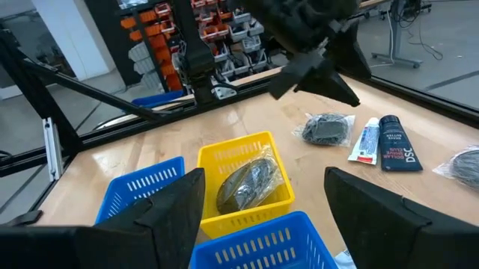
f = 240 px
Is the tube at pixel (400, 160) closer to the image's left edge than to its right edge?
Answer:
No.
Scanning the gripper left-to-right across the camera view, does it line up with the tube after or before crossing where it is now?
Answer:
After.
